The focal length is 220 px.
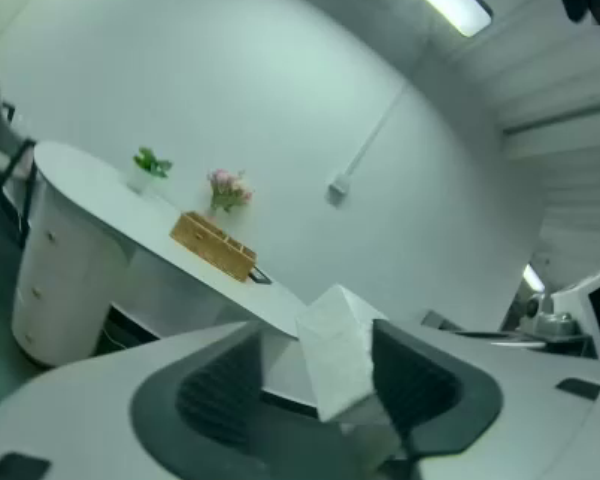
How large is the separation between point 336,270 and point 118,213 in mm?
1038

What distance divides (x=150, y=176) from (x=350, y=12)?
5.161 feet

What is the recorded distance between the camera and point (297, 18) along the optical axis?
3.277 feet

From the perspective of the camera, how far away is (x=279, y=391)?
4.345 ft

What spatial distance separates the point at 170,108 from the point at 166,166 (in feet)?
1.245

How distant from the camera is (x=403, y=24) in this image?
3.595 ft

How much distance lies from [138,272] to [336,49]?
4.959 ft

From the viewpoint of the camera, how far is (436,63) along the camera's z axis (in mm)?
1181

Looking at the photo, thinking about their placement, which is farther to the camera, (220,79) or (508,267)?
(508,267)

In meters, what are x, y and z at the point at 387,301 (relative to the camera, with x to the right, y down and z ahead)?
(0.543, 0.400, 1.350)

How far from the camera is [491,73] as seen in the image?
1027mm

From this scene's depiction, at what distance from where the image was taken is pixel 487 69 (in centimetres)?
102.4

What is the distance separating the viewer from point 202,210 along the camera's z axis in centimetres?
109.4

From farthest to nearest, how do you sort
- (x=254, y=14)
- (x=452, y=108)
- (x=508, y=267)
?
1. (x=508, y=267)
2. (x=452, y=108)
3. (x=254, y=14)

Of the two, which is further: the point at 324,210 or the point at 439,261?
the point at 439,261

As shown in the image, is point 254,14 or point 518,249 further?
point 518,249

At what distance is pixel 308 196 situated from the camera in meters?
1.173

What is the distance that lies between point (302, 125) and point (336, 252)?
0.722 m

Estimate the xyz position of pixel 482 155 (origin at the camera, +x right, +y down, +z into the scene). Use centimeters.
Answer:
(140.9, -62.6, 134.9)

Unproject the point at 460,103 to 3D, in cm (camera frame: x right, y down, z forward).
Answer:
(119.1, -100.1, 125.7)

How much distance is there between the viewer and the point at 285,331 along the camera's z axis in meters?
0.659

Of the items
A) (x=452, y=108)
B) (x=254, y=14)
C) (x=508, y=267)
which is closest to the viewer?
(x=254, y=14)

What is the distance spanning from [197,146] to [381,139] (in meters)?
1.025
